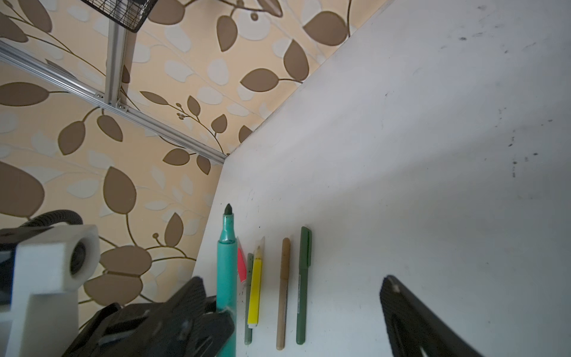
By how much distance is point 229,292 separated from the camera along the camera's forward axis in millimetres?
181

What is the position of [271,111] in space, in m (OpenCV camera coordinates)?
(-0.063, -0.199, 0.671)

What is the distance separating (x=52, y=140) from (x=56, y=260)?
71.1 cm

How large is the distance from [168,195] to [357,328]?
740 mm

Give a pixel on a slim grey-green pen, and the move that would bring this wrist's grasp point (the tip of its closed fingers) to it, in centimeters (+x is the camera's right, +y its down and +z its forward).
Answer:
(248, 332), offset (-6.8, 19.0, 23.3)

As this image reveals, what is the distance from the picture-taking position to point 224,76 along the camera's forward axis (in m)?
0.583

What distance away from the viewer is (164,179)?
741mm

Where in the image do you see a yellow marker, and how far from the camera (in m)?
(256, 294), 0.347 m

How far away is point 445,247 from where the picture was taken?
18.0cm

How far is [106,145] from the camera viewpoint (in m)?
0.656

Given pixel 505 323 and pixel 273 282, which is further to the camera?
pixel 273 282

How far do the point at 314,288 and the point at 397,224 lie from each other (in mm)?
134

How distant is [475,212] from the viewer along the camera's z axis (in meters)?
0.174

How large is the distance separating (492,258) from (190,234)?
0.800 meters

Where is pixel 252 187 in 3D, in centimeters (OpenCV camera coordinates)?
(-10.0, 3.1, 54.0)

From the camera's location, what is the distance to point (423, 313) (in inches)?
2.83

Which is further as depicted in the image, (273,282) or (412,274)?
(273,282)

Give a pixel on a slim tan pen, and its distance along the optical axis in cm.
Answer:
(283, 294), 30.3 cm

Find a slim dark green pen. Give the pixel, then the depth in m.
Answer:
(302, 287), 0.277 m

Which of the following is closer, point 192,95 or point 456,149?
point 456,149

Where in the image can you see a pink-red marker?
(241, 262)

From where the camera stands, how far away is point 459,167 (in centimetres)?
19.6
